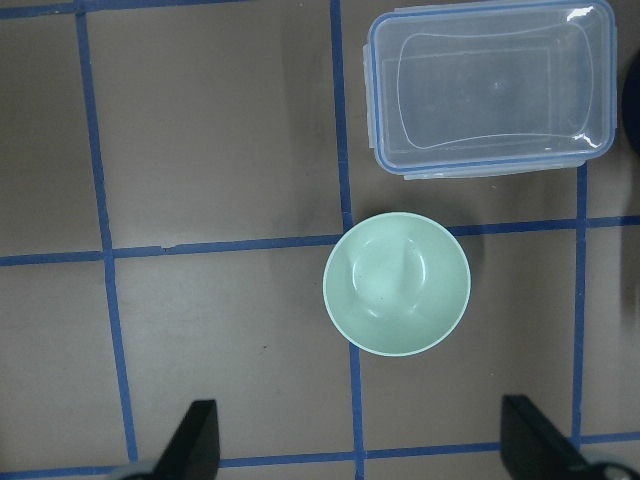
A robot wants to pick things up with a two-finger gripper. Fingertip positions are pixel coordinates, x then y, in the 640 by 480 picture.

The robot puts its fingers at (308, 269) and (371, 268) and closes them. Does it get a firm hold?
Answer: Yes

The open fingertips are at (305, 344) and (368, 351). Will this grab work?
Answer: No

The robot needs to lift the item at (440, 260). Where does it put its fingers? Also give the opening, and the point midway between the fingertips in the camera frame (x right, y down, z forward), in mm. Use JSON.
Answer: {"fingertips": [[387, 269], [473, 262]], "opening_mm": 83, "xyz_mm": [104, 25, 448]}

